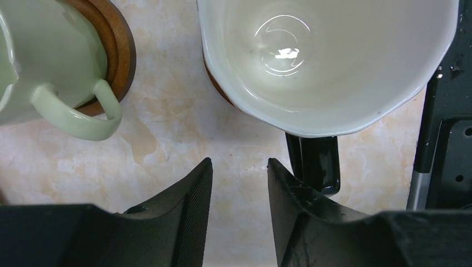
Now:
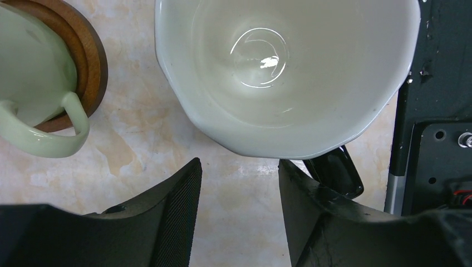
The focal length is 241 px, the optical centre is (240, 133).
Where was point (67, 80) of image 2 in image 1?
[98, 68]
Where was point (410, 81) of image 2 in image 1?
[440, 76]
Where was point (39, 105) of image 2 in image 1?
[74, 91]
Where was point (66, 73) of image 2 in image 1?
[98, 61]
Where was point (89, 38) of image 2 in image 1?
[120, 27]
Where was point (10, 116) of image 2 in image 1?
[53, 97]
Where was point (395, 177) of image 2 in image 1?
[419, 174]
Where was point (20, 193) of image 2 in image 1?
[47, 178]
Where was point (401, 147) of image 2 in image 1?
[427, 144]
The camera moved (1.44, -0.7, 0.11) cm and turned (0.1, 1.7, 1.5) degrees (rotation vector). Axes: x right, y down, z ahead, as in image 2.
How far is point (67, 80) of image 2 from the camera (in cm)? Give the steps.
In image 1: (98, 68)
Lens distortion: small
Corrected for the turn = (98, 68) rotated by (-0.1, -1.7, -1.5) degrees = (87, 71)
Disparity in x = 87 - 67 = 20 px
Pixels from centre = 87 - 240 = -153 px
Depth = (focal length · move right - pixels from centre · move ahead) / disparity = (241 · 1.44 - (-153) · 0.11) / 20 = (347.04 - (-16.83)) / 20 = 363.87 / 20 = 18.2 cm
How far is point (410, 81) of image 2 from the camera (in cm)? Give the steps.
In image 1: (440, 76)
Lens distortion: small
Corrected for the turn = (440, 76) rotated by (-0.1, -1.7, -1.5) degrees = (427, 73)
Disparity in x = 427 - 410 = 17 px
Pixels from centre = 427 - 240 = 187 px
Depth = (focal length · move right - pixels from centre · move ahead) / disparity = (241 · 1.44 - 187 · 0.11) / 17 = (347.04 - 20.57) / 17 = 326.47 / 17 = 19.2 cm
